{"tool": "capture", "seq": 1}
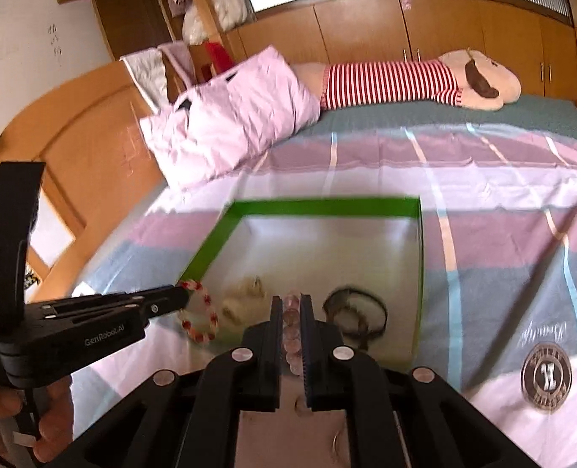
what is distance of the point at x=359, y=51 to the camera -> approx. 92.2 centimeters
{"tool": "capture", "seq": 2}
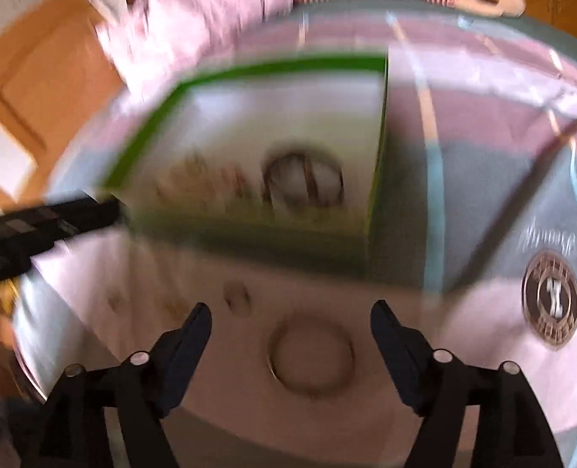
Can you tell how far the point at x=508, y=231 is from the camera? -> approx. 15.5 centimeters
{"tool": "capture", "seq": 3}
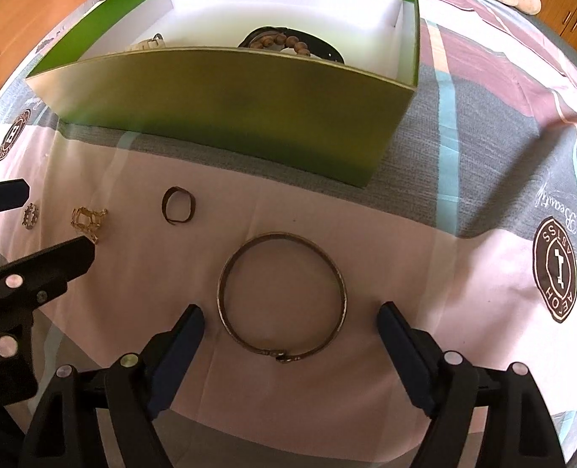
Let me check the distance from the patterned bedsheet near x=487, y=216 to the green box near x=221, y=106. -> approx. 15.9 centimeters
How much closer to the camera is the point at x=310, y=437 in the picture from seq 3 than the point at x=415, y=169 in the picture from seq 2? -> 11.3 centimeters
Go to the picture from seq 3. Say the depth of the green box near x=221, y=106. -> approx. 10.3 centimeters
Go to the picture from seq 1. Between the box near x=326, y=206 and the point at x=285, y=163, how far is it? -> approx. 31.9 centimeters
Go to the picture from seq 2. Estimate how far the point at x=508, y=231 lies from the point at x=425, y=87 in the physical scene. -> approx. 21.6 centimeters
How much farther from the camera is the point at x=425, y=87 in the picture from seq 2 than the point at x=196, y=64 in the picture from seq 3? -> 18.3 centimeters
